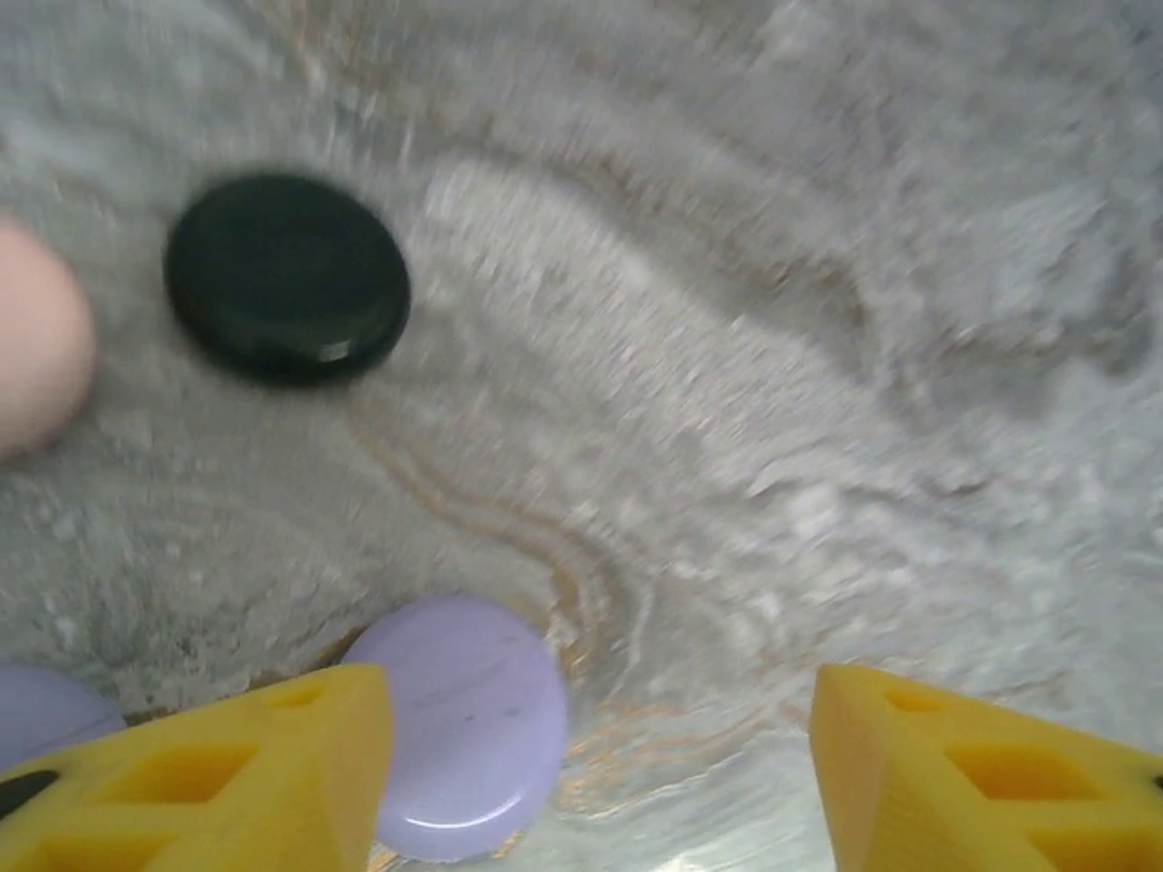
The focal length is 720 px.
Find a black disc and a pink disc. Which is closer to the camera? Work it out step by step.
Black disc: pixel (288, 277), depth ≈ 14.4 cm
Pink disc: pixel (33, 335), depth ≈ 12.1 cm
Depths: 12.1 < 14.4
Closer: pink disc
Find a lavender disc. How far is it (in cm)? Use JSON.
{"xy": [464, 729], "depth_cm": 13.8}
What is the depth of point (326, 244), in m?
0.15
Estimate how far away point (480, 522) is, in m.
0.17
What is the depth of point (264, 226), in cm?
14.4
